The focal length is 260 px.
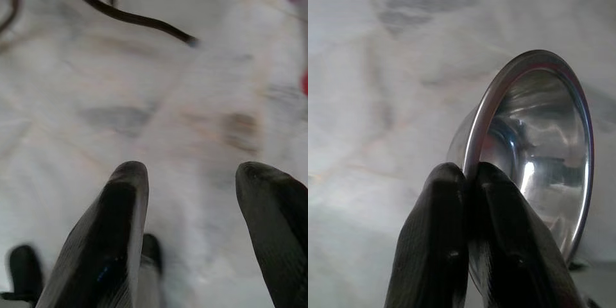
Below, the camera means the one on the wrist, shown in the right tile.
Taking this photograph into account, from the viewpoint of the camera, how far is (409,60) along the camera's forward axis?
31.18 inches

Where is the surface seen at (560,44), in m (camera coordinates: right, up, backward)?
(0.309, 0.344, -0.830)

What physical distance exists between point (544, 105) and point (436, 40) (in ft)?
2.37

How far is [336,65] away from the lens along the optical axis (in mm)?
792

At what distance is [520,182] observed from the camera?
0.610 ft

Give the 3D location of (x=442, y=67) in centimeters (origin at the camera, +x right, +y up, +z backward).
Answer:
(-6.1, 26.4, -79.5)

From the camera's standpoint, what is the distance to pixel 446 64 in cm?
79.6

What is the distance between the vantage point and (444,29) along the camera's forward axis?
2.630 ft

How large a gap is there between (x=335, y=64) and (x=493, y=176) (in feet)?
2.85

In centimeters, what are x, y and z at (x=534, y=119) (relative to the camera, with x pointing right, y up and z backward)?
(4.6, 2.2, -17.0)

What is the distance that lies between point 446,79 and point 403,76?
0.13 metres

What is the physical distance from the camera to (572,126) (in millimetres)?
172

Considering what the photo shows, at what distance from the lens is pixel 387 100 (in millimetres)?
784

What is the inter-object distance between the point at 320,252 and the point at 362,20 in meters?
0.73

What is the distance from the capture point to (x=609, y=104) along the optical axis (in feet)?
2.77

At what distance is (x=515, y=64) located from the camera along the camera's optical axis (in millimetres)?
105

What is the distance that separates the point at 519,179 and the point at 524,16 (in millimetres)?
793

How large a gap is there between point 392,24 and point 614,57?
2.311 ft
